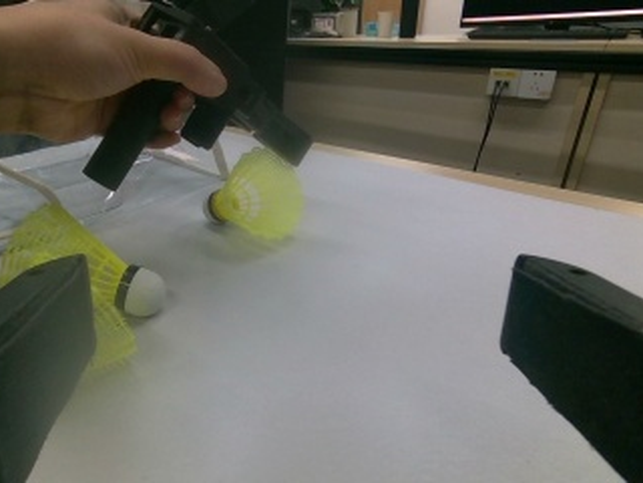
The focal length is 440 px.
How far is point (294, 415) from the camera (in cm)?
18.4
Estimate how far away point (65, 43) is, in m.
0.210
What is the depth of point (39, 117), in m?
0.235
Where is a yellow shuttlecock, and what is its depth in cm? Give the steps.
Pixel: (260, 194)
Opposite edges: (230, 174), (298, 224)
Apparent size = √((298 - 230)² + (224 - 174)²) = 84 px
Real size ≈ 6.2 cm
Depth = focal length · real size / apparent size = 440 · 6.2 / 84 = 32.5 cm
